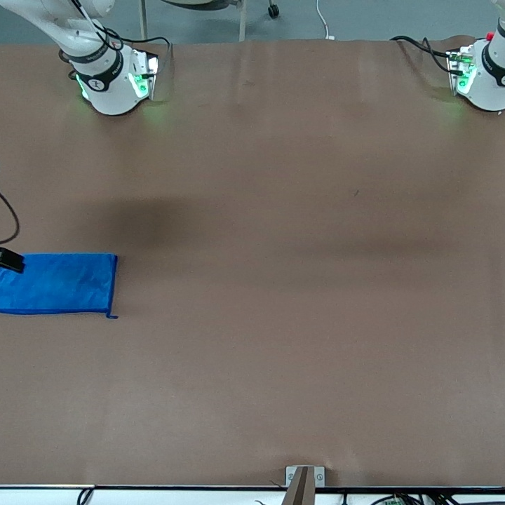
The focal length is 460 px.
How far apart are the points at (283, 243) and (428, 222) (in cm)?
37.4
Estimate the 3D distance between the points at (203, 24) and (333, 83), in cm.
154.8
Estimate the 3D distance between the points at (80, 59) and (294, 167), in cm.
58.8
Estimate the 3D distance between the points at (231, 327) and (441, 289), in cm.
51.5
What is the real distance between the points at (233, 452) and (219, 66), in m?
1.060
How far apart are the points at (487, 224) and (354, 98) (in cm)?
50.4
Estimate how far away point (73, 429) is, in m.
1.010
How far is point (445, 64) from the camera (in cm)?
132.5
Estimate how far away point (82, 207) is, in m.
1.202
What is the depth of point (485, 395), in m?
1.015
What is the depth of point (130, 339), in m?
1.082
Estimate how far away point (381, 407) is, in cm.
101.5
